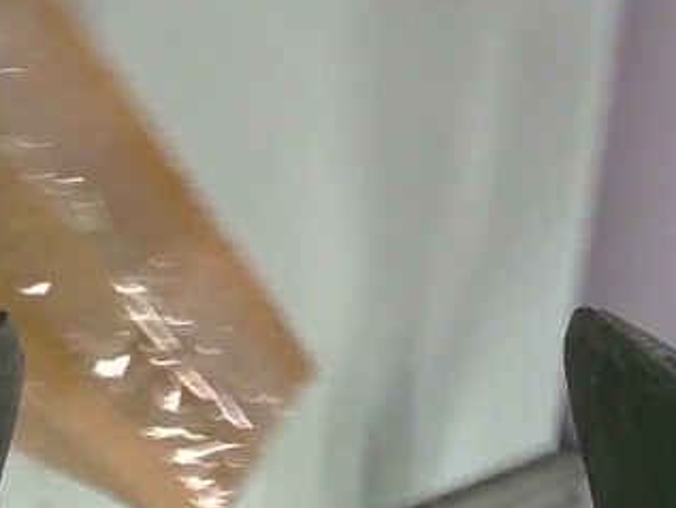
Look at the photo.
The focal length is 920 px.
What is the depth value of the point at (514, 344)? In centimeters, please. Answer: 79.2 centimeters.
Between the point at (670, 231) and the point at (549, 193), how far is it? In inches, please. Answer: 6.0 inches.
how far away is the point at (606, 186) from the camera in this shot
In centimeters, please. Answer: 86.3 centimeters.
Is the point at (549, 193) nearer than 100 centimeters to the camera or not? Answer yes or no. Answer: Yes.
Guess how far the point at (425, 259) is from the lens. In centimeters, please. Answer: 66.7 centimeters.
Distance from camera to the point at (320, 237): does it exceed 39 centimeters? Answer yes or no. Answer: Yes.
